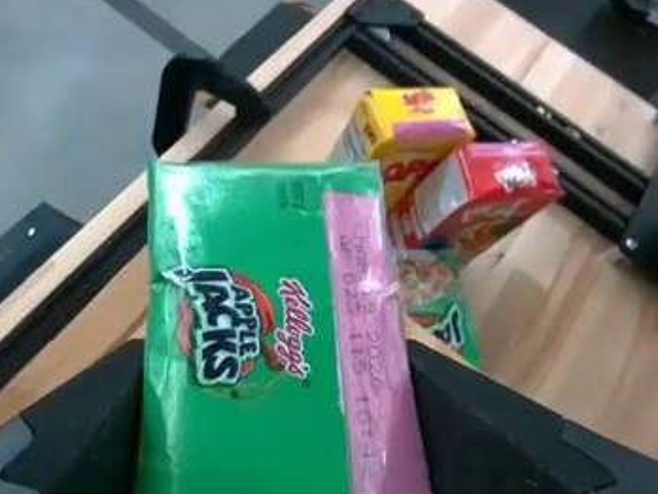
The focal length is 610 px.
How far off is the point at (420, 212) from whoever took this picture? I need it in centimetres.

Roughly 47.5 centimetres from the viewpoint.

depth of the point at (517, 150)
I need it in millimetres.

Around 441 millimetres.

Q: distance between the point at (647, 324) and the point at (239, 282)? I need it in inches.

Around 22.1 inches.

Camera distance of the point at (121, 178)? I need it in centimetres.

Roughly 141.3 centimetres from the viewpoint.

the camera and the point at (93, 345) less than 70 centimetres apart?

yes

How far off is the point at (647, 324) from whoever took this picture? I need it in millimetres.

577 millimetres, roughly.

